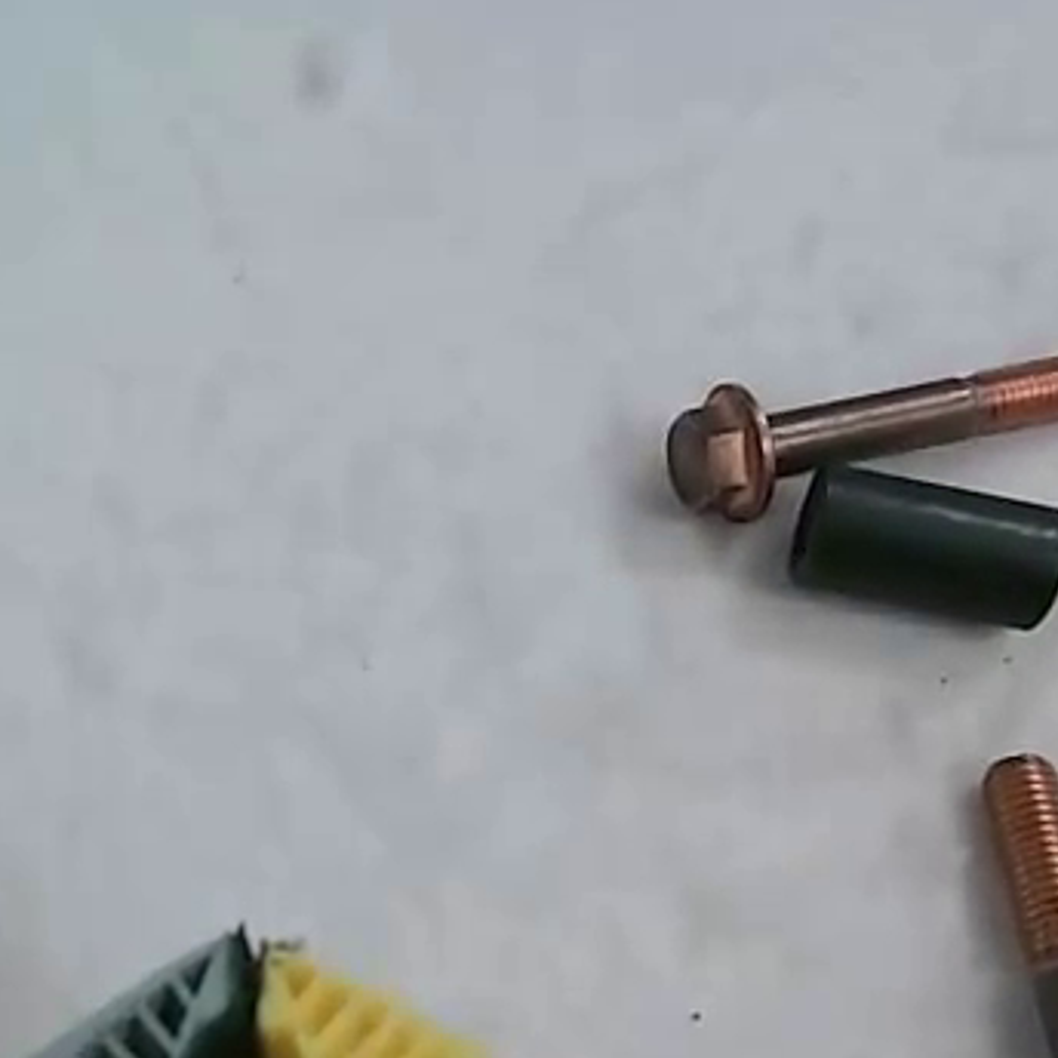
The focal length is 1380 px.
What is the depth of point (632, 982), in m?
0.187
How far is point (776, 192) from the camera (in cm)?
24.2
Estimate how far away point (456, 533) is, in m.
0.219
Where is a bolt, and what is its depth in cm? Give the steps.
Position in the image: (724, 447)
Edge pixels: (668, 473), (1047, 357)
Size in the image = sqrt((1047 - 668)^2 + (473 - 357)^2) = 396 px
Physical size ≈ 6.2 cm
Distance from the camera = focal length * physical size / size in the image = 1380 * 6.2 / 396 = 21.6 cm
